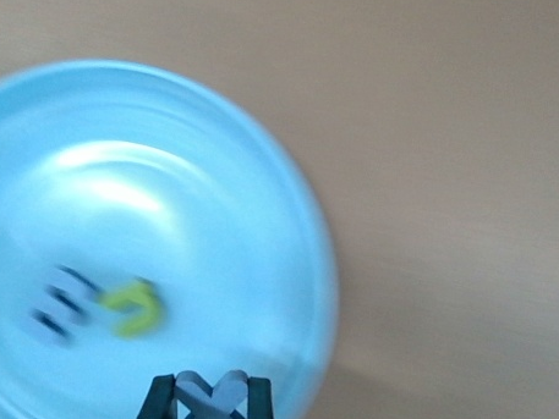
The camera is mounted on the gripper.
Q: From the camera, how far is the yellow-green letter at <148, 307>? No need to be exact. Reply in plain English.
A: I'd estimate 8 inches.
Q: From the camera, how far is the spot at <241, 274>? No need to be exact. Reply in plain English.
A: I'd estimate 8 inches.
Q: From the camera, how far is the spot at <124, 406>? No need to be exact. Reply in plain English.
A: I'd estimate 9 inches.
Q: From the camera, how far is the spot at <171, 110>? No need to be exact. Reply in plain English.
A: I'd estimate 8 inches.
